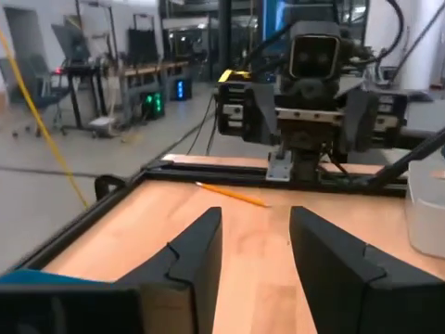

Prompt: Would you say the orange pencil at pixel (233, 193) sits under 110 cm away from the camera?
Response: Yes

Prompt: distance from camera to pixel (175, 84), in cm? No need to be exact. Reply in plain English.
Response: The camera's distance to pixel (175, 84) comes out to 566 cm.

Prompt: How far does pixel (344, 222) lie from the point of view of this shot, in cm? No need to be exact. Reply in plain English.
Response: From where the picture was taken, pixel (344, 222) is about 51 cm away.

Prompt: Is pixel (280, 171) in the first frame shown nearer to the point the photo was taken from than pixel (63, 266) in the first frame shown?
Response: No

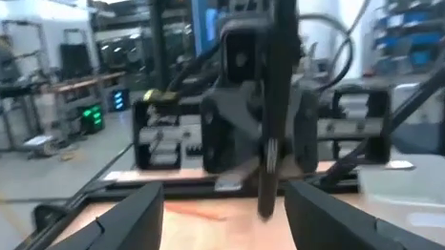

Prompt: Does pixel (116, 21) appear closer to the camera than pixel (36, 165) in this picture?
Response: No

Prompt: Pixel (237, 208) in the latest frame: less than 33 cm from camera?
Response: No

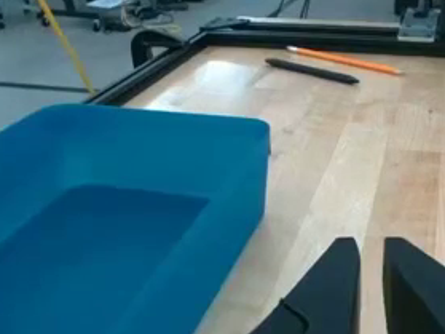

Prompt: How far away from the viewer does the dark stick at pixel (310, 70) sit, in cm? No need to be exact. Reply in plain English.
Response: Relative to the camera, the dark stick at pixel (310, 70) sits at a depth of 64 cm.

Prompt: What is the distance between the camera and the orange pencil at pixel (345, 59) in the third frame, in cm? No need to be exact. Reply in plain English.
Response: Judging by eye, the orange pencil at pixel (345, 59) in the third frame is 67 cm from the camera.

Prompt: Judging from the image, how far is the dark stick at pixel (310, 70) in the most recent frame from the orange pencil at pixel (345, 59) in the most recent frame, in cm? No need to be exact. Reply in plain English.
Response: The estimated distance from the orange pencil at pixel (345, 59) in the most recent frame to the dark stick at pixel (310, 70) in the most recent frame is 6 cm.

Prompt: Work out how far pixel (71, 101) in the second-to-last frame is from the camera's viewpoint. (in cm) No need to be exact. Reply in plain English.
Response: From the lens, pixel (71, 101) in the second-to-last frame is about 466 cm away.

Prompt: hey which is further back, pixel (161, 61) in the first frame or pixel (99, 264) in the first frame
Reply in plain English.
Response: Of pixel (161, 61) in the first frame and pixel (99, 264) in the first frame, the camera is farther from pixel (161, 61) in the first frame.

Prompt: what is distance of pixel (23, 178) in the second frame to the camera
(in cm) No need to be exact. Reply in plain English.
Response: Pixel (23, 178) in the second frame appears at a camera distance of 316 cm.

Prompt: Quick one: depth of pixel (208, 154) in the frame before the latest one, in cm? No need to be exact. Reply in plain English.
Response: Measured from the camera, pixel (208, 154) in the frame before the latest one is 22 cm away.

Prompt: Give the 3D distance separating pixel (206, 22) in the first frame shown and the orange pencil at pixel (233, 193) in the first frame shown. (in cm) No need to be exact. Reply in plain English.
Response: The estimated distance from the orange pencil at pixel (233, 193) in the first frame shown to pixel (206, 22) in the first frame shown is 533 cm.

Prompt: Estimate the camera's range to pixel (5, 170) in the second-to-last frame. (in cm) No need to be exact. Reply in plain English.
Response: Measured from the camera, pixel (5, 170) in the second-to-last frame is 343 cm away.

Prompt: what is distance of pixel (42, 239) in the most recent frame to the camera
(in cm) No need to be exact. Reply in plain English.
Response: From the lens, pixel (42, 239) in the most recent frame is about 40 cm away.

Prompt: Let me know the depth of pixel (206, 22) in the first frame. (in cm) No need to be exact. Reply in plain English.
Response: The depth at pixel (206, 22) in the first frame is 526 cm.

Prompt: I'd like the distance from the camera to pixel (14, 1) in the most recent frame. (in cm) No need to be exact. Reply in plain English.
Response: In camera coordinates, pixel (14, 1) in the most recent frame has a depth of 498 cm.

